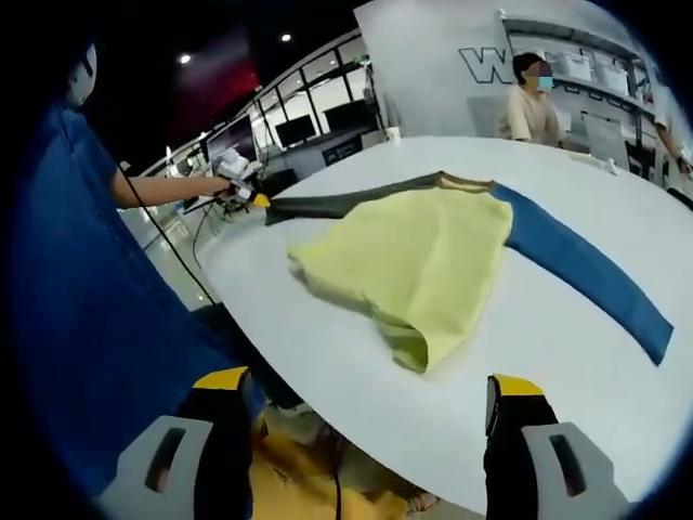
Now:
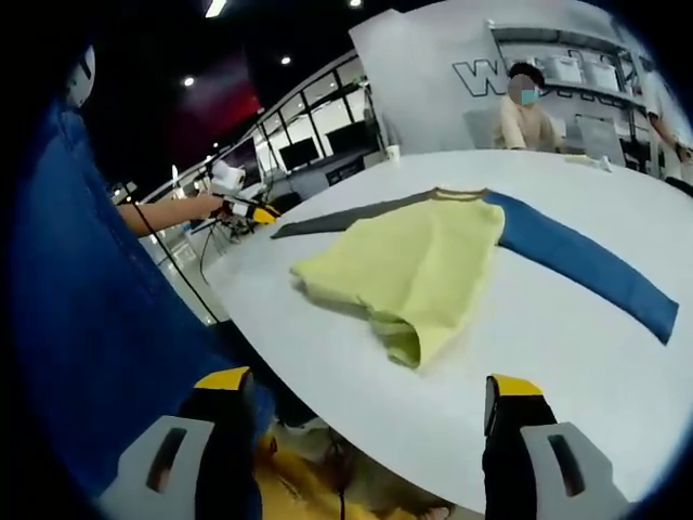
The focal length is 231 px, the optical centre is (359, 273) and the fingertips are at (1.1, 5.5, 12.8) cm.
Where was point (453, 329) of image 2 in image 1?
[460, 335]
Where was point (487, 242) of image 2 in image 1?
[495, 240]
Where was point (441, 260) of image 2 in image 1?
[448, 256]
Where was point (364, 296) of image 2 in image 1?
[368, 294]
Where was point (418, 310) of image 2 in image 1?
[425, 313]
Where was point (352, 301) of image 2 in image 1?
[356, 298]
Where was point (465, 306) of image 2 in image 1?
[471, 310]
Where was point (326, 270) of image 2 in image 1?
[326, 259]
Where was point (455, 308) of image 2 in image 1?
[462, 312]
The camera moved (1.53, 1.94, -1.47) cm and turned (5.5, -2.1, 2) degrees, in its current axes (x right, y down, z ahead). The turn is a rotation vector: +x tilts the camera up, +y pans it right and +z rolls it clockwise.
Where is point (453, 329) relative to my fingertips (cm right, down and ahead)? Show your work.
Same point in image 1: (460, 335)
Lens distortion: small
Without the rotation = (460, 335) rotated by (-5.5, 2.1, -2) degrees = (476, 357)
Disparity in y = 357 - 329 = 28 px
Pixels from centre = 357 - 273 = 84 px
Depth = (focal length * move down - pixels from centre * move ahead) / disparity = (231 * 1.94 - 84 * (-1.47)) / 28 = (448.14 - (-123.48)) / 28 = 571.62 / 28 = 20.4 cm
Right of the camera ~ 8.9 cm
Down from the camera ~ 5.3 cm
From the fingertips = (right, down, depth) - fingertips = (8.9, 5.3, 20.4) - (1.1, 5.5, 12.8) = (7.8, -0.2, 7.6) cm
Between the fingers? no
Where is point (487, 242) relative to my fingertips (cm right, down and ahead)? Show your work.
Same point in image 1: (495, 240)
Lens distortion: too large to triangulate
Depth ~ 29.4 cm
Right of the camera ~ 18.4 cm
Down from the camera ~ -4.6 cm
From the fingertips = (right, down, depth) - fingertips = (18.4, -4.6, 29.4) - (1.1, 5.5, 12.8) = (17.3, -10.1, 16.6) cm
Between the fingers? no
